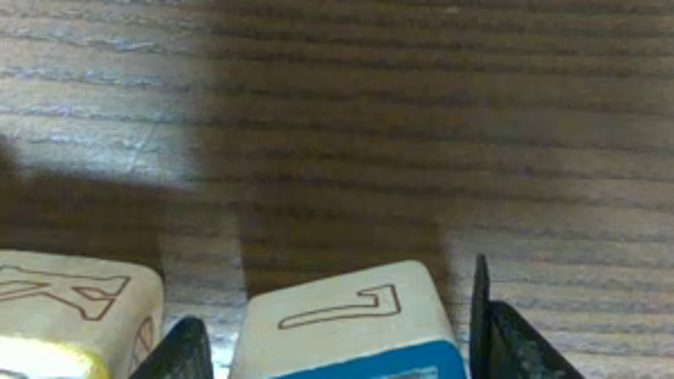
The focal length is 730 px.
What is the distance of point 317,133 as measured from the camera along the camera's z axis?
0.11 m

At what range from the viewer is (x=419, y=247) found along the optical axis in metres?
0.12

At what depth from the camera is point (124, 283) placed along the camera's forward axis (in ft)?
0.36

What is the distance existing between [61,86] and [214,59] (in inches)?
0.95

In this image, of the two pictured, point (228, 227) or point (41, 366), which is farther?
point (228, 227)

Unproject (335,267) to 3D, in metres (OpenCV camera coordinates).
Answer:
(0.000, 0.012, 0.119)

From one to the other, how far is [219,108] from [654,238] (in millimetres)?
73

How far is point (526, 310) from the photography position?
0.12 m

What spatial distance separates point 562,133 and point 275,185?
1.80 inches

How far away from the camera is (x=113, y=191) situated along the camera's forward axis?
11.5cm

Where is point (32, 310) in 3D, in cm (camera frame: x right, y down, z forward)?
(-4.0, 1.6, 9.7)

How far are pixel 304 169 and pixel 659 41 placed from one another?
58 millimetres

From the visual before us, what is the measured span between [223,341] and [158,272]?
0.02 metres

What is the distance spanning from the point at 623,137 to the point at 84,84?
8.4cm

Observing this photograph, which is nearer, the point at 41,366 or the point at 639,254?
the point at 41,366

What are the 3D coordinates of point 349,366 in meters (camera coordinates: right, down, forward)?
(0.001, 0.020, 0.087)

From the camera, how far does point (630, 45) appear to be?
0.364 feet

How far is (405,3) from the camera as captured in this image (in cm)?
10.9

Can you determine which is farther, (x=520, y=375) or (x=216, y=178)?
(x=216, y=178)

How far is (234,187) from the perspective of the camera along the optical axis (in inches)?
4.55

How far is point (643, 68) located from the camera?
112mm
